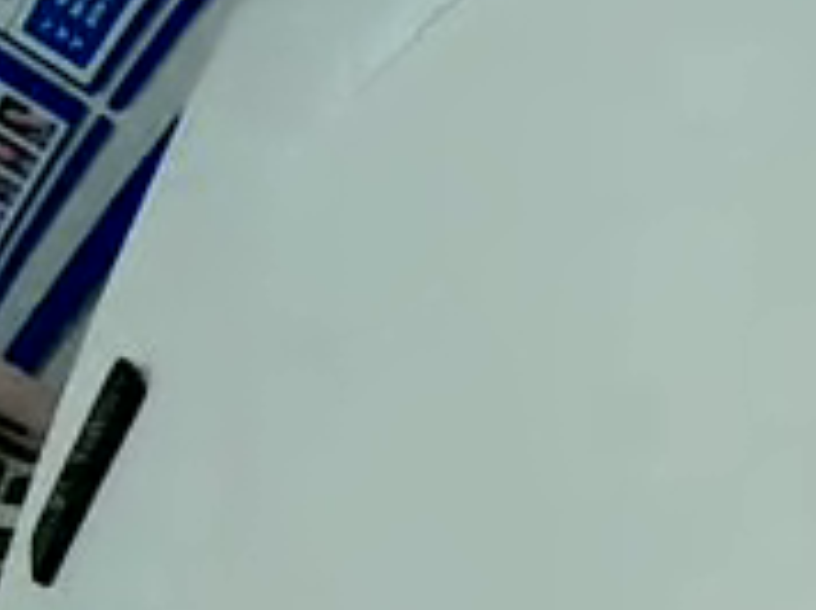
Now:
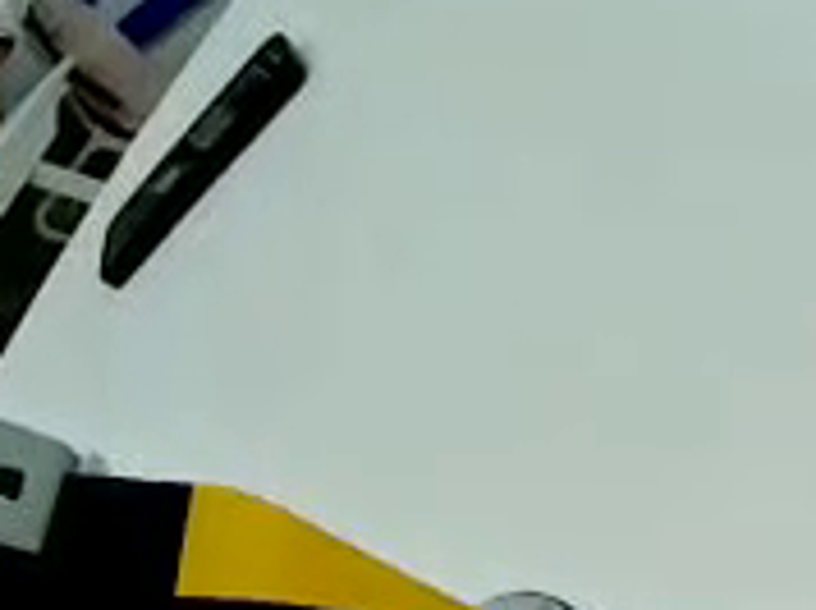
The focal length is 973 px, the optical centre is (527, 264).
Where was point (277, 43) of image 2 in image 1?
[121, 367]
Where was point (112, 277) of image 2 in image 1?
[43, 580]
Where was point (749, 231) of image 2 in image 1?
[378, 434]
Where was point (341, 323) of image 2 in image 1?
[190, 558]
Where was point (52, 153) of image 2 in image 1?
out of view
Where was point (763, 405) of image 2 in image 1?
[384, 533]
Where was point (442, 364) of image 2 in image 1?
[244, 565]
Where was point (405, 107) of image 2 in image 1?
[209, 397]
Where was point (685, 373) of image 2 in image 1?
[352, 528]
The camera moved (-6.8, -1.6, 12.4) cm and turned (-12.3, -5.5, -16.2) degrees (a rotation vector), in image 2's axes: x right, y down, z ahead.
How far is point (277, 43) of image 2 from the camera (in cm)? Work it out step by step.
In image 1: (121, 367)
Lens distortion: too large to triangulate
Depth by eye ≈ 49.6 cm
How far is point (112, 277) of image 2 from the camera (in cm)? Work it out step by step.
In image 1: (43, 580)
Lens distortion: too large to triangulate
Depth by eye ≈ 47.8 cm
